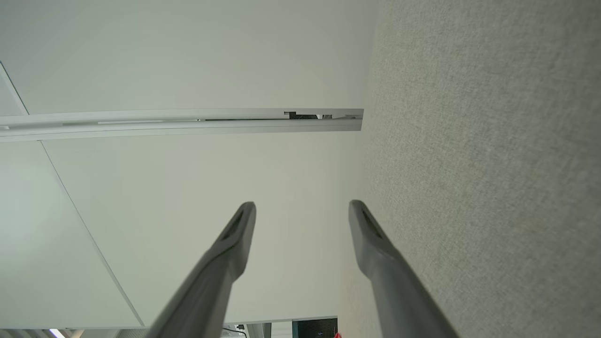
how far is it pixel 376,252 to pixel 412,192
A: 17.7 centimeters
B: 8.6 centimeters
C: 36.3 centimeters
A: 17.7 centimeters

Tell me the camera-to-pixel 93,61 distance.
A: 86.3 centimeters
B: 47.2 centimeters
B: 47.2 centimeters

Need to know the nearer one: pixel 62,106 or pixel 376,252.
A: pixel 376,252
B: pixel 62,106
A: pixel 376,252

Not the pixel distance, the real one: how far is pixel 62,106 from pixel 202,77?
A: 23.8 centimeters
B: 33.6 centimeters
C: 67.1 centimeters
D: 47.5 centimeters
B: 33.6 centimeters

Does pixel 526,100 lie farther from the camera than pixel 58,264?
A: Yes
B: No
B: No

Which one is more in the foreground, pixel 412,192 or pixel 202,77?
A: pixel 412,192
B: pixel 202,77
A: pixel 412,192

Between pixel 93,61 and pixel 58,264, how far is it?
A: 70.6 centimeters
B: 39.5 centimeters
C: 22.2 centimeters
A: 70.6 centimeters

